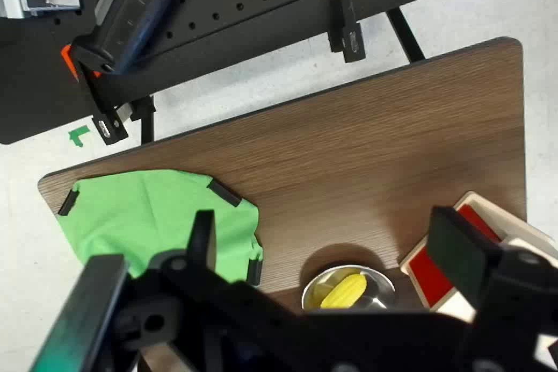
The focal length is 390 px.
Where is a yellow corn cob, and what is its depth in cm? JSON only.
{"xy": [351, 286], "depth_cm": 57.1}
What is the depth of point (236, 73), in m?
1.164
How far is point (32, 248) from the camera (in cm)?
147.7
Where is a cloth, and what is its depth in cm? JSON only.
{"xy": [129, 217], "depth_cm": 56.1}
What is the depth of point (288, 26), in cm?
40.8
